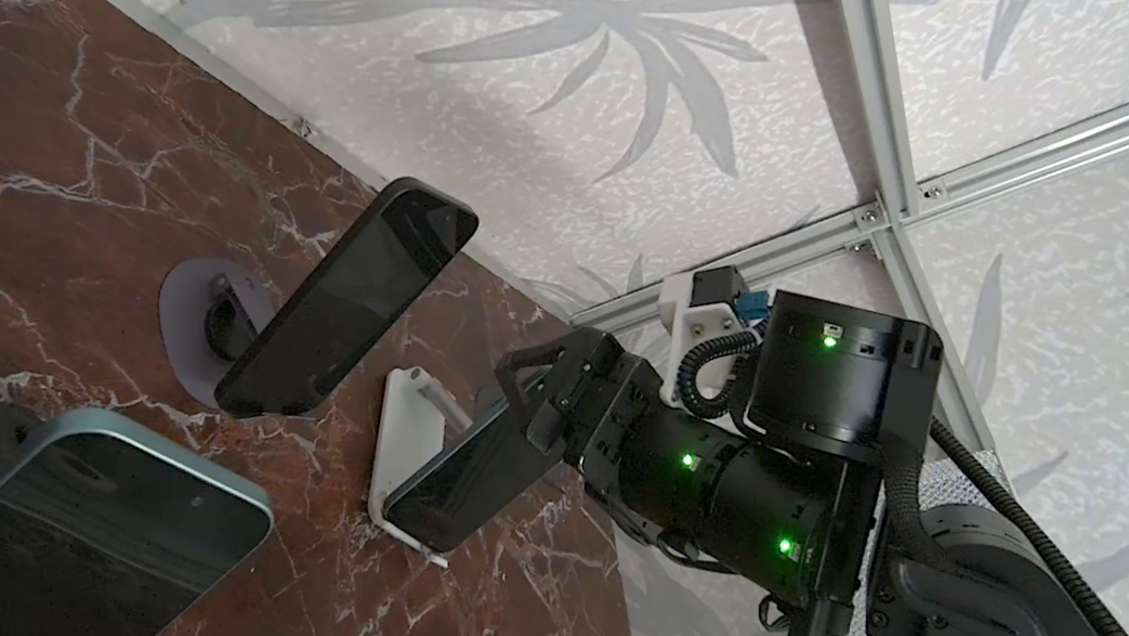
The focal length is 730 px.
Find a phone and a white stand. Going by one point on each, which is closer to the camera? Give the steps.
Phone: pixel (416, 225), depth ≈ 34.4 cm
White stand: pixel (423, 411), depth ≈ 54.3 cm
Compare the depths: 34.4 < 54.3
Answer: phone
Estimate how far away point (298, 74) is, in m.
0.541
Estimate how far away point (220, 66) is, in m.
0.499
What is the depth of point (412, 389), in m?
0.536
